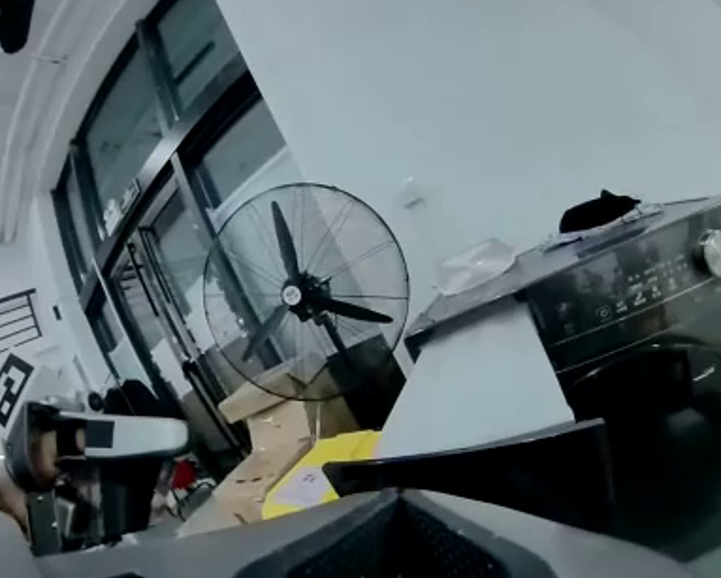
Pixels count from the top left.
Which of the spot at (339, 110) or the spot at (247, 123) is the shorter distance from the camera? the spot at (339, 110)
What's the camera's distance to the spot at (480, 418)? 20 centimetres
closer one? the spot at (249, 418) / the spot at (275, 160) the spot at (249, 418)
